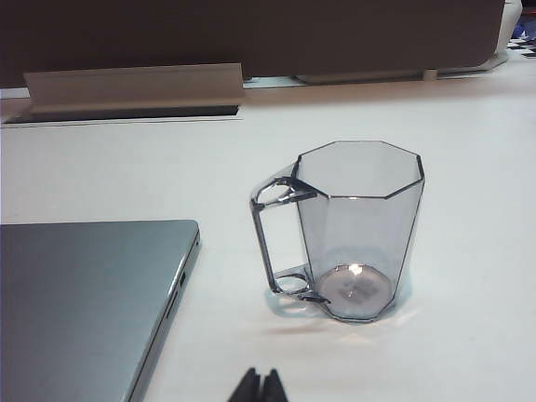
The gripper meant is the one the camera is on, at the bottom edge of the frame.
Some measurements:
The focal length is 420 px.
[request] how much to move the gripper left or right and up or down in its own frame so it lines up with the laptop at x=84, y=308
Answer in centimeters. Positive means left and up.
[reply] [14.3, -11.9]
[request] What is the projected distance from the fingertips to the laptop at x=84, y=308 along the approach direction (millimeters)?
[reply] 150
